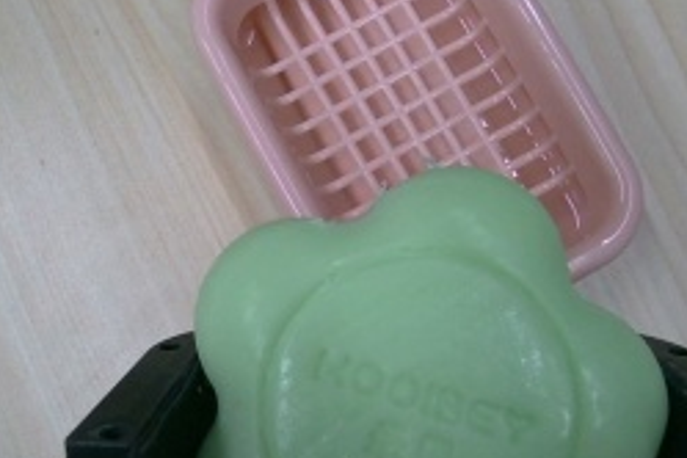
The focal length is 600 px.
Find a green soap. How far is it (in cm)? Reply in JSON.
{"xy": [442, 404], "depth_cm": 7.0}
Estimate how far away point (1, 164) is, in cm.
19.0
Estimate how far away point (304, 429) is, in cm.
7.1
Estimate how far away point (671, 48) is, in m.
0.188
